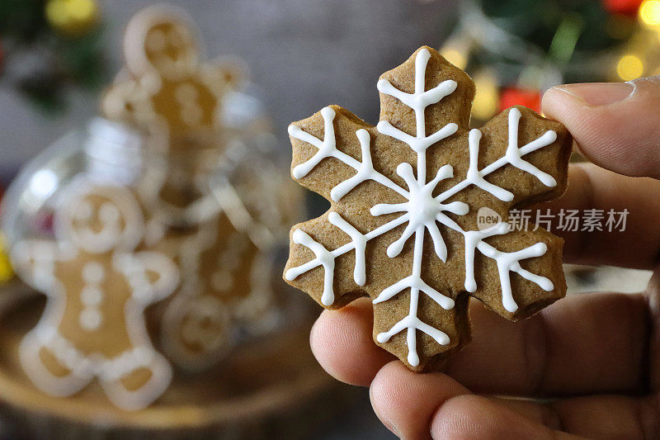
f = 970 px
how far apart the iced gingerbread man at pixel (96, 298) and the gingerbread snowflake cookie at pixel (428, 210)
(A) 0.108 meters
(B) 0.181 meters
B
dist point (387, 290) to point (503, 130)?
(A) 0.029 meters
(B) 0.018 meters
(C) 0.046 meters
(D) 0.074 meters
C
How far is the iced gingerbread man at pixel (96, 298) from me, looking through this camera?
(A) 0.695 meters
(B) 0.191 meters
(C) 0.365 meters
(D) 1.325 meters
C
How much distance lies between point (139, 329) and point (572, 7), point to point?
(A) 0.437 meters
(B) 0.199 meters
B
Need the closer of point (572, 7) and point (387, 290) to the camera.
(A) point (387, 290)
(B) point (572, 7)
A
